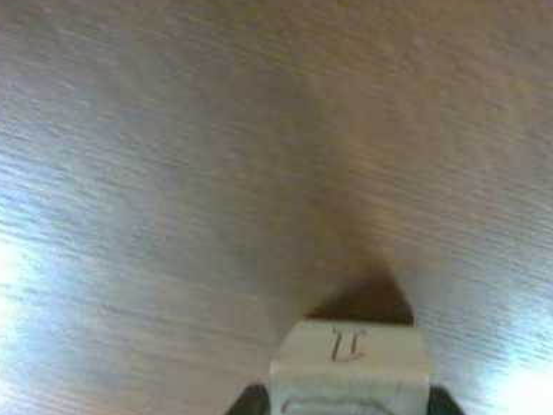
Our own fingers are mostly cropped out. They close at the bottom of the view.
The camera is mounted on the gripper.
- Please report the left/right offset of the pale wooden block at (349, 359) from the gripper. In meters, please.
= 0.001 to the right
- Say the depth of the pale wooden block at (349, 359). In meters, please. Leave out the unit.
= 0.088
- on the wrist cam picture how far up or down is the pale wooden block at (349, 359) from where the fingers aim
In meters, please.
= 0.014 up
